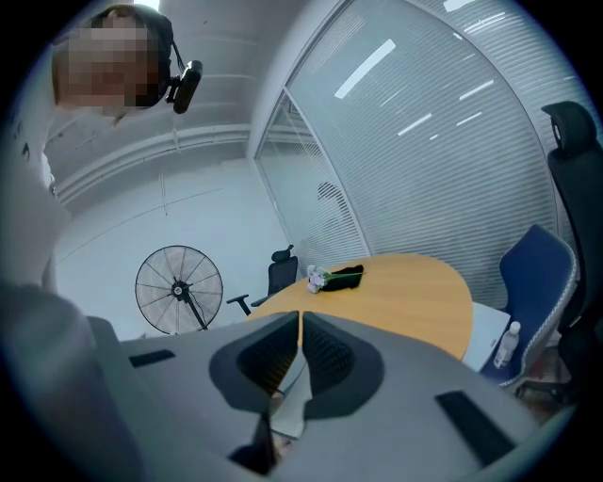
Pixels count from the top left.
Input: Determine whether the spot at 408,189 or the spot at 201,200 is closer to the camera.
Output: the spot at 408,189
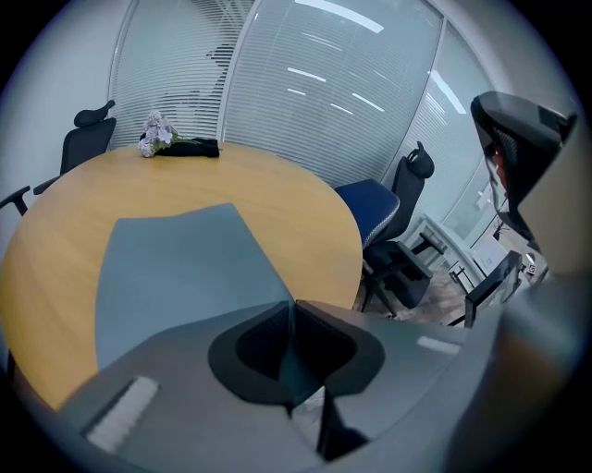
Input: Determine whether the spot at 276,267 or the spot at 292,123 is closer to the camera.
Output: the spot at 276,267
